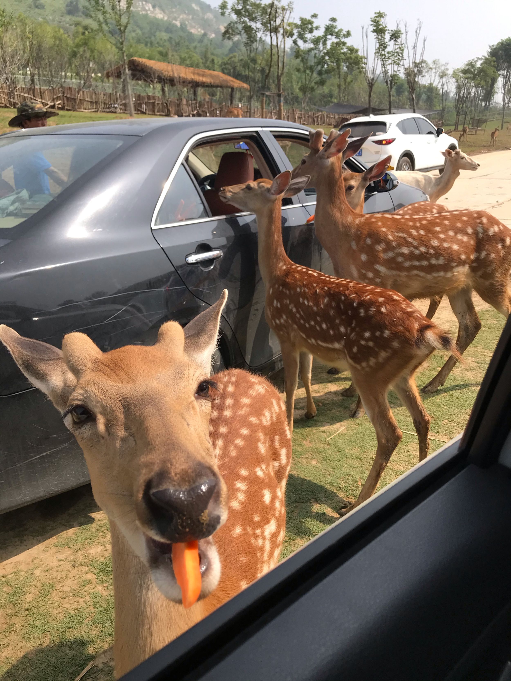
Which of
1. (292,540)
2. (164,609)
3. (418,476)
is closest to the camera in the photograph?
(418,476)

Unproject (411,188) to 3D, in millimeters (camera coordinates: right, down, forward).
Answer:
(1959, -1917, 6672)

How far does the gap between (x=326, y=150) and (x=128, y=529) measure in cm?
443

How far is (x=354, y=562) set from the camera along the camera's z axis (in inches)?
40.7

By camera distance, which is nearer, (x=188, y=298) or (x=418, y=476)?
(x=418, y=476)

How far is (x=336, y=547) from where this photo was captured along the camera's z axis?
3.44 feet

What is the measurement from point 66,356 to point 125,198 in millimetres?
1438

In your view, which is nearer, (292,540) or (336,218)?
(292,540)

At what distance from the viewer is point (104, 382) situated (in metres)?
1.50

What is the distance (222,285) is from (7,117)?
27.5 m

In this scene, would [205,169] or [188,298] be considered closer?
[188,298]

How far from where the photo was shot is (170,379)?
154 cm

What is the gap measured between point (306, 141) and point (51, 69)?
49813 millimetres

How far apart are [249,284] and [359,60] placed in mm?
57570

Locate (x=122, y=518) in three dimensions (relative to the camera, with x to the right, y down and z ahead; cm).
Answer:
(-35, 47, 139)

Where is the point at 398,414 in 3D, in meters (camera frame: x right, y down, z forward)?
(1.13, 0.59, 4.21)

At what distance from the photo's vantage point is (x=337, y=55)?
2174 inches

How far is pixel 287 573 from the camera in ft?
3.26

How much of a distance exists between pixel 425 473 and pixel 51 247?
192 cm

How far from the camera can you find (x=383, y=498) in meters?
1.15

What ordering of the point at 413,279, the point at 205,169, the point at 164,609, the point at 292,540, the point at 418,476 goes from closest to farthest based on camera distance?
the point at 418,476 < the point at 164,609 < the point at 292,540 < the point at 413,279 < the point at 205,169

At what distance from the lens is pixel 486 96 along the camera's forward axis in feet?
56.2

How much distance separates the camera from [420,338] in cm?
308
